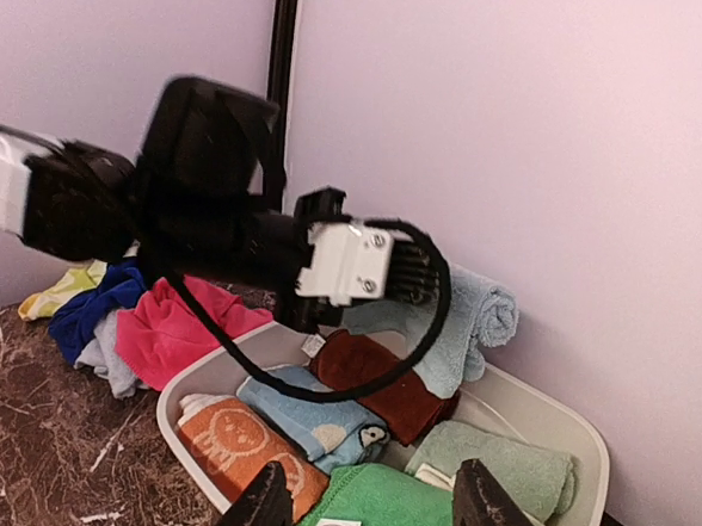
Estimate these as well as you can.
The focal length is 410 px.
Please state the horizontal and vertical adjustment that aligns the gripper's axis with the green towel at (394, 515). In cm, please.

1.5 cm right, 16.6 cm down.

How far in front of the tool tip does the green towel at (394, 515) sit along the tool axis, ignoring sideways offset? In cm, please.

About 8.7 cm.

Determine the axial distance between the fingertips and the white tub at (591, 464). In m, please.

About 0.138 m.

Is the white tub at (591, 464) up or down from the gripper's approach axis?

Down.

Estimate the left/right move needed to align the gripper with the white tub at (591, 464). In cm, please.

19.7 cm right.

